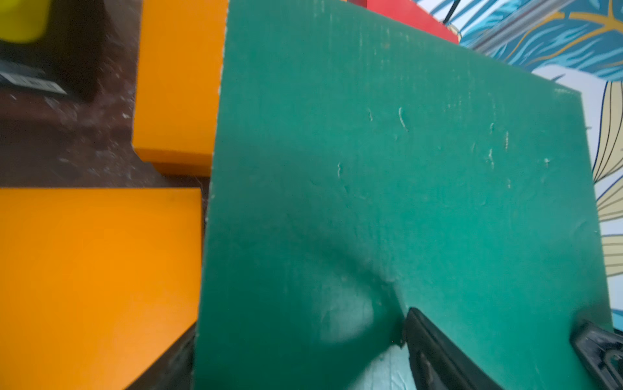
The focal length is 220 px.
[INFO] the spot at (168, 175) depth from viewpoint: 30 cm
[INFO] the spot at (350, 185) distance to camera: 10 cm
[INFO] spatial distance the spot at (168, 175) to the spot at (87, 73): 14 cm
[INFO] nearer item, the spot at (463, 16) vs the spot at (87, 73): the spot at (87, 73)
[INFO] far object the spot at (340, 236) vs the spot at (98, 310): the spot at (98, 310)
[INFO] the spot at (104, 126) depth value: 28 cm
